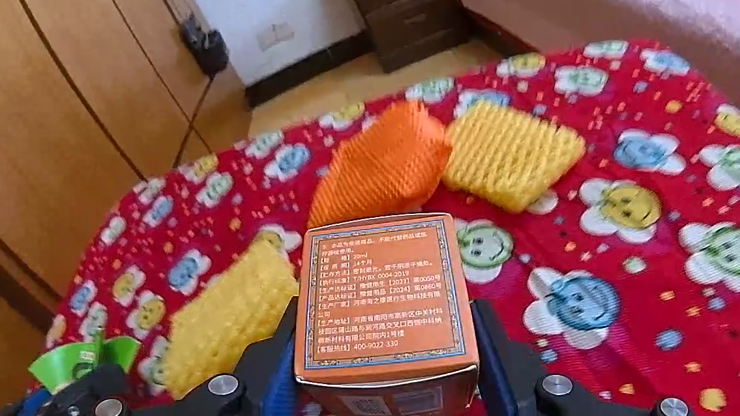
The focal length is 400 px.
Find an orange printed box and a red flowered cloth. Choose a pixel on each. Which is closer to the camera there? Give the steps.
Orange printed box: pixel (383, 329), depth ~ 9.4 cm
Red flowered cloth: pixel (677, 265), depth ~ 13.5 cm
Comparison: 9.4 < 13.5
Answer: orange printed box
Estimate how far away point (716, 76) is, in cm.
47.0
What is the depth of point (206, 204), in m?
0.298
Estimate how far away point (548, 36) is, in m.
0.984
